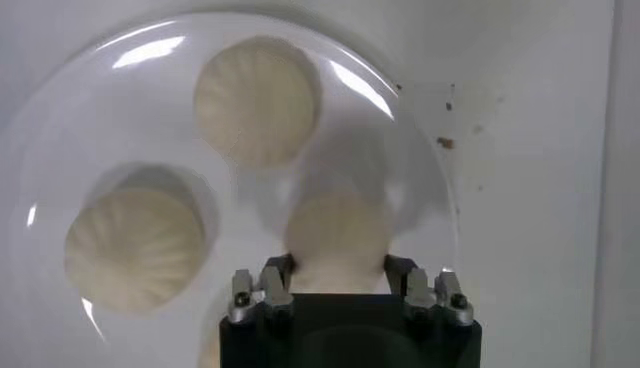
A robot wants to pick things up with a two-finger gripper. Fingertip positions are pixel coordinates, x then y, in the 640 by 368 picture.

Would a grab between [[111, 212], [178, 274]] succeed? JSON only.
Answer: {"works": false, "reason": "too_narrow"}

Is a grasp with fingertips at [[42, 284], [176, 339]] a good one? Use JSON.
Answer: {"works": false, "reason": "slips"}

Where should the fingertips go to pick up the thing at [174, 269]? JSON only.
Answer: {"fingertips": [[100, 187], [183, 299]]}

